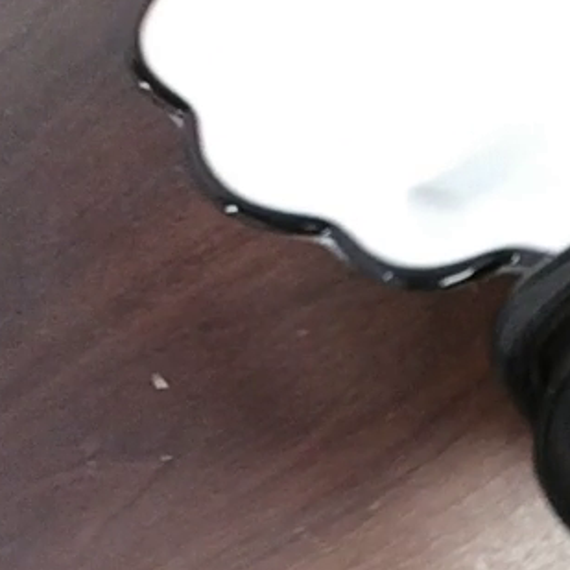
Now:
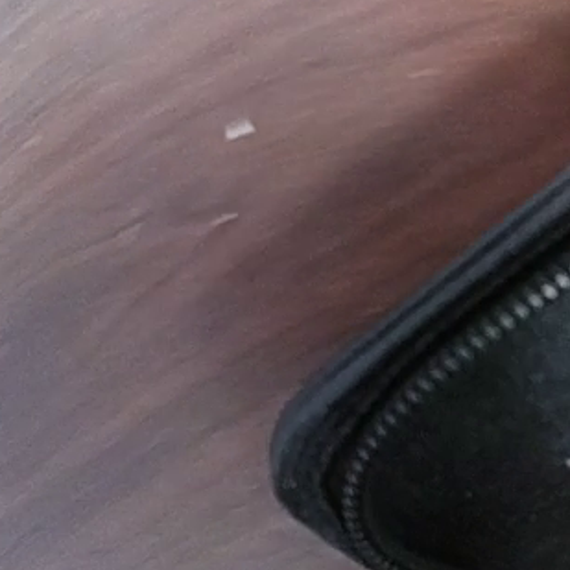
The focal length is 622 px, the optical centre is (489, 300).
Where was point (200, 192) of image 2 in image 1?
[138, 436]
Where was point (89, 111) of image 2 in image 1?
[26, 354]
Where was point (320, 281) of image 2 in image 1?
[250, 509]
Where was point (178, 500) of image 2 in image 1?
out of view
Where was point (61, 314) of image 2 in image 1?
[51, 523]
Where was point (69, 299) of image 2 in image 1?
[54, 512]
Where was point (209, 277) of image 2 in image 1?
[163, 504]
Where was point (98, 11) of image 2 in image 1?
[9, 253]
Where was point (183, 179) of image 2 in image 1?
[122, 424]
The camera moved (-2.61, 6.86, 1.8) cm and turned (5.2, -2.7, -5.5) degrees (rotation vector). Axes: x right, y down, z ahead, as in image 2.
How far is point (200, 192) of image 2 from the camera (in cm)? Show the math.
Same point in image 1: (138, 436)
Lens distortion: too large to triangulate
Depth ≈ 13.6 cm
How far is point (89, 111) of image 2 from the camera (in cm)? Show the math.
Same point in image 1: (26, 354)
Lens distortion: too large to triangulate
Depth ≈ 13.9 cm
